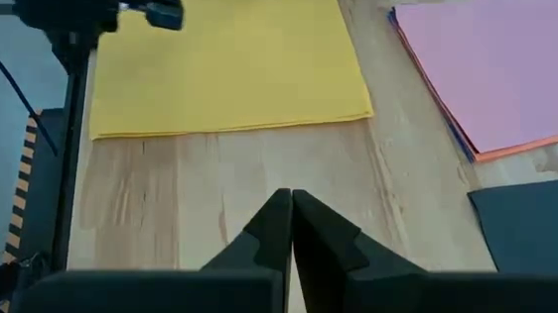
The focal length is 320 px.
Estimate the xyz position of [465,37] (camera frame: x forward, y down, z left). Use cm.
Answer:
(44.8, -16.5, -25.7)

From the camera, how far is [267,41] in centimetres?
40.6

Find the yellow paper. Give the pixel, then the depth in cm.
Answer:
(221, 56), 38.6 cm

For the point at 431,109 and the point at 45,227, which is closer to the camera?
the point at 45,227

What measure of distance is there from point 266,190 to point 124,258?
144 mm

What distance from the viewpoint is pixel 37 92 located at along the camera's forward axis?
3.857 feet

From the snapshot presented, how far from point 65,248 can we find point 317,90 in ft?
1.00

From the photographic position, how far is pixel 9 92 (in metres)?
1.18

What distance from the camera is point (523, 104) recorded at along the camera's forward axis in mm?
409

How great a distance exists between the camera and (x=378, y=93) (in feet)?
1.29

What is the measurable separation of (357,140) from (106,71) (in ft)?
0.97

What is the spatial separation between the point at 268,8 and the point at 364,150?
0.768ft

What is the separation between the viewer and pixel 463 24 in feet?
1.51

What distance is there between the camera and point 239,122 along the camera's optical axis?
35.2 cm

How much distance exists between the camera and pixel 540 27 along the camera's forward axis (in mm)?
474

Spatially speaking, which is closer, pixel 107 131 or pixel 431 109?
pixel 107 131

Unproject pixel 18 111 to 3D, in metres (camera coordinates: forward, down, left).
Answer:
(1.151, -0.169, 0.977)

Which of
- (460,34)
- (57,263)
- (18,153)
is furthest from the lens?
(18,153)
